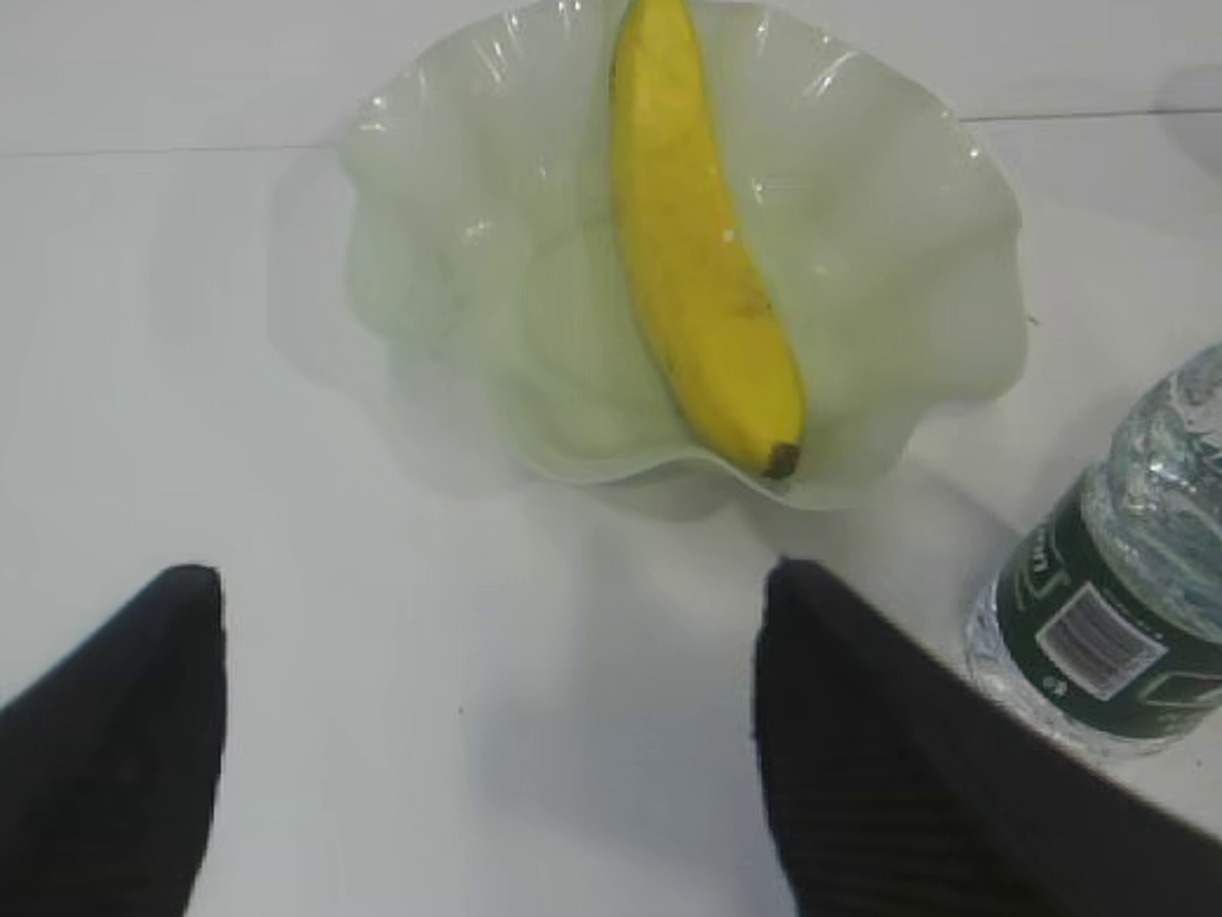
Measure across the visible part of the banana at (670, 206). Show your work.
True span ~ 4.1 cm
Opposite edges: (616, 220), (733, 192)
Span in the image = sqrt((733 - 616)**2 + (220 - 192)**2) = 120 px
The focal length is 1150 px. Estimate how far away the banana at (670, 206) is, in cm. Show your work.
Depth = focal length * true span / span in the image = 1150 * 4.1 / 120 = 39.3 cm
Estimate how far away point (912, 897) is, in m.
0.08
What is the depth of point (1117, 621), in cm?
26.4
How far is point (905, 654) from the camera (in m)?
0.10
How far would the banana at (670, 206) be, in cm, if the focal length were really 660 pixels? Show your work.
Depth = focal length * true span / span in the image = 660 * 4.1 / 120 = 22.5 cm
